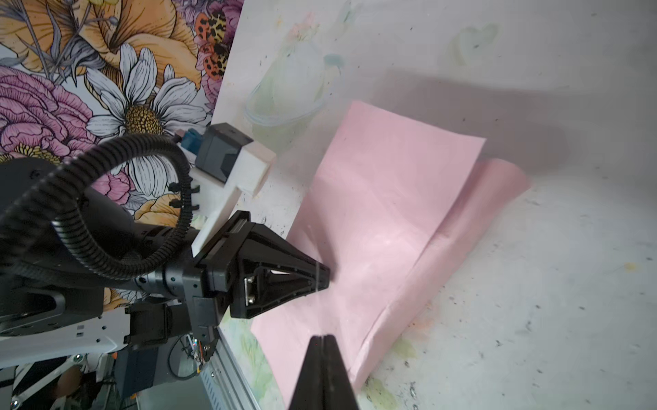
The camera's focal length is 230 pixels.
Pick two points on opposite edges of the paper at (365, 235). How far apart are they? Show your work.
Real span ≈ 26.0 cm
Endpoints: (268, 360), (447, 131)
Span in pixels = √((447 − 268)² + (360 − 131)²) = 291 px
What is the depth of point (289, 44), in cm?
42.4
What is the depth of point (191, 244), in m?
0.189
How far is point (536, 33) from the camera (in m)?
0.193
